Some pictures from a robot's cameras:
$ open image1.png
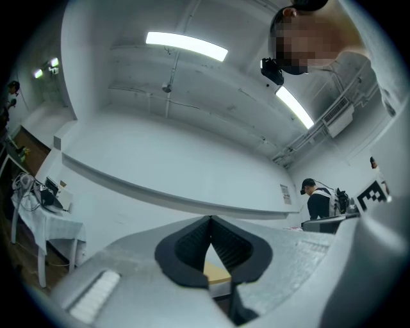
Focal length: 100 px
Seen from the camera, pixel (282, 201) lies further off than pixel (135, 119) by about 0.26 meters.
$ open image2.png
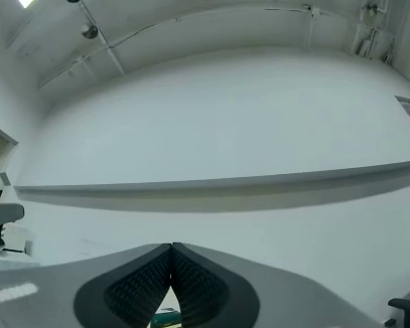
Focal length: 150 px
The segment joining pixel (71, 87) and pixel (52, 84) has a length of 0.34 meters.
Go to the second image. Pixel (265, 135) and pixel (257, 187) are 0.32 meters apart.
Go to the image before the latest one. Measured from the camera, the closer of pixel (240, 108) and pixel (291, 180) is pixel (240, 108).
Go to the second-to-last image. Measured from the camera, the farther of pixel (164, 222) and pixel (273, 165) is pixel (273, 165).
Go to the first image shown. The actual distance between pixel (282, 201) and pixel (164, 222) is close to 2.46 meters.
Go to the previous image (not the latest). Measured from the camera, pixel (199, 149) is 1.75 meters away.
